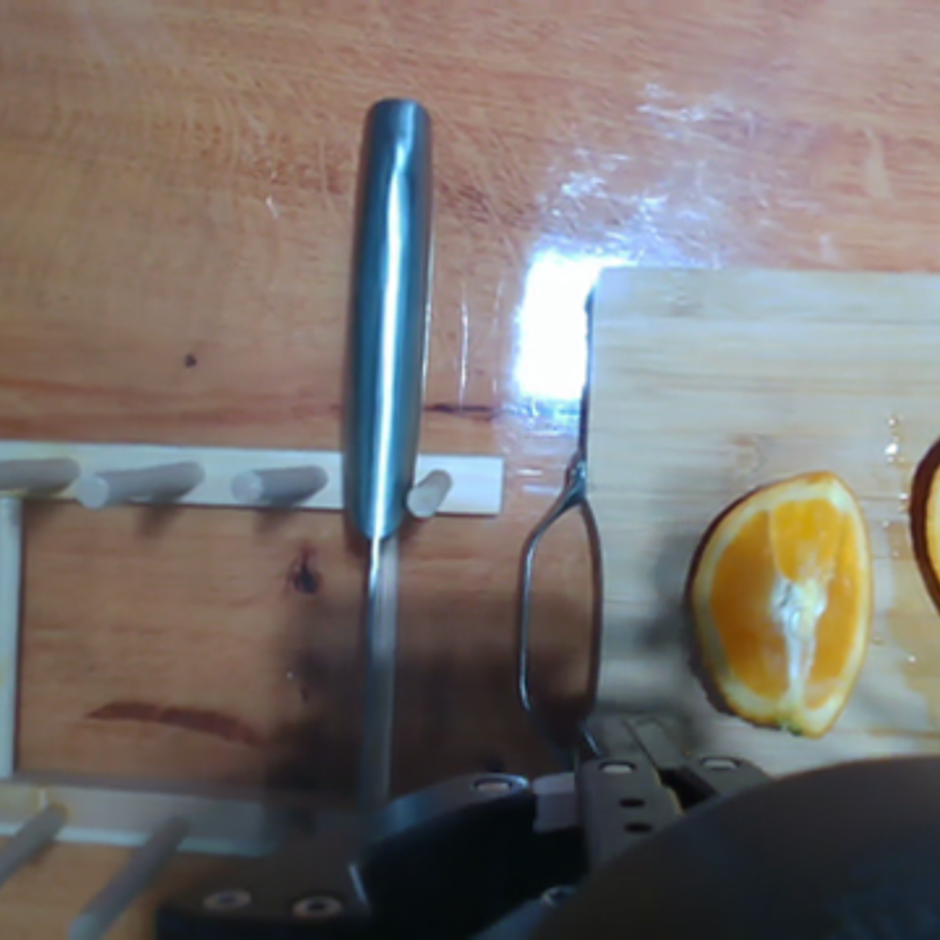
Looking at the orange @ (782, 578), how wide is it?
Just about 0.054m.

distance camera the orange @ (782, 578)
Approximately 0.356m.

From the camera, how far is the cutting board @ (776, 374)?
About 0.387m.

